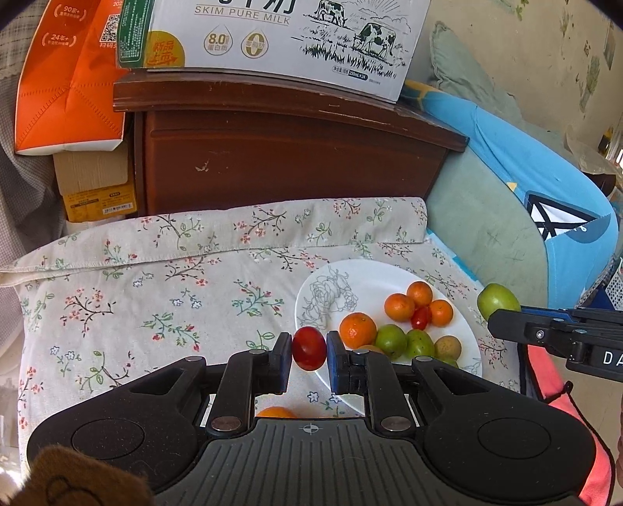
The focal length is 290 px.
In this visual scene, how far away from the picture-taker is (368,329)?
23.9 cm

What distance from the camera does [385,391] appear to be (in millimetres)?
75

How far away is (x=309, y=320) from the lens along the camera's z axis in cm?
25.0

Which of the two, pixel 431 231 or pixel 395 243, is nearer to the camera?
pixel 395 243

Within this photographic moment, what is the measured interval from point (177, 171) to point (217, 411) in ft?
0.903

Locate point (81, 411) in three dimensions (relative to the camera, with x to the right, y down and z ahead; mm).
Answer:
(-60, 37, 51)

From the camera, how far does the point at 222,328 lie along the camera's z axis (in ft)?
0.768

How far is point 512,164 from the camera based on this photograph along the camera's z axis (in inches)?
13.19

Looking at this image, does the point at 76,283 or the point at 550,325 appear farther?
the point at 76,283

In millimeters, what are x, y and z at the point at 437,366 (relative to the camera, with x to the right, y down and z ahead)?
(42, 33, 88)

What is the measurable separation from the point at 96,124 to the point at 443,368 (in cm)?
40.4

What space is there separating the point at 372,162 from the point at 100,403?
389 millimetres

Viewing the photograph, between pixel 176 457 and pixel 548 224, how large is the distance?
44.5cm

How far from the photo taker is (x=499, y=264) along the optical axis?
383 millimetres

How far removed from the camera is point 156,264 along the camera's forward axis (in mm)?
268

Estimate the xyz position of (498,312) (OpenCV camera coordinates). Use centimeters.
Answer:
(11.6, 2.7, 15.2)

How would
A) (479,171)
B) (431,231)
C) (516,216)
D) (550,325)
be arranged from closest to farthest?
(550,325) → (516,216) → (479,171) → (431,231)

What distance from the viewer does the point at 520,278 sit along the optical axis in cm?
35.1

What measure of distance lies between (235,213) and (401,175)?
0.849 ft

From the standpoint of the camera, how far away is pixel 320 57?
28.1cm

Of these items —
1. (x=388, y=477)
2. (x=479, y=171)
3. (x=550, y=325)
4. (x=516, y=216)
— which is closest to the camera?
(x=388, y=477)

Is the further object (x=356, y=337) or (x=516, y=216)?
(x=516, y=216)

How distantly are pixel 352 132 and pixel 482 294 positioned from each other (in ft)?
0.808
